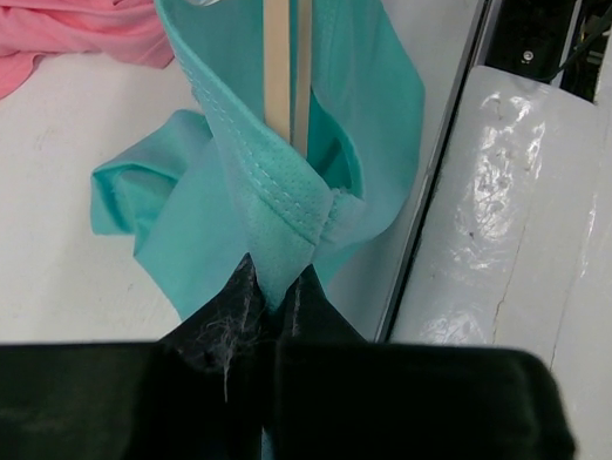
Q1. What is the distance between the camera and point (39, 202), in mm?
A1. 463 mm

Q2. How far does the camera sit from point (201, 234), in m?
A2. 0.384 m

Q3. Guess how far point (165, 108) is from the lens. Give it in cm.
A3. 47.2 cm

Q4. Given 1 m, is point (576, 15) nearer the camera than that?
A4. yep

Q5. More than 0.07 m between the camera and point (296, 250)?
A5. yep

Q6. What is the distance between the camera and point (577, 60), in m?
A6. 0.469 m

